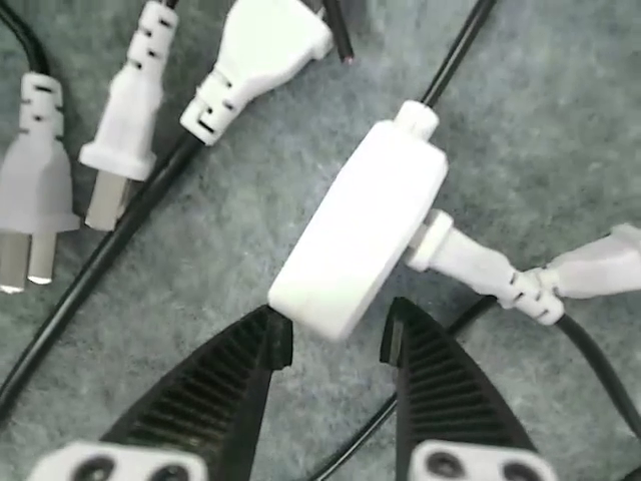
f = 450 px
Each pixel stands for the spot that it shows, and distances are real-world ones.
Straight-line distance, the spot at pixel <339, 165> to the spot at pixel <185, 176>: 4.5 cm.
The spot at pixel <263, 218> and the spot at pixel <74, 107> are 6.2 cm apart.
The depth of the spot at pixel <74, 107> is 12.9 cm.
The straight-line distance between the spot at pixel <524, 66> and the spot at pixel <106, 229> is 12.5 cm.
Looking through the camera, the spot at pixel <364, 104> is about 12.9 cm away.
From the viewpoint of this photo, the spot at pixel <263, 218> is 13.5 cm away.
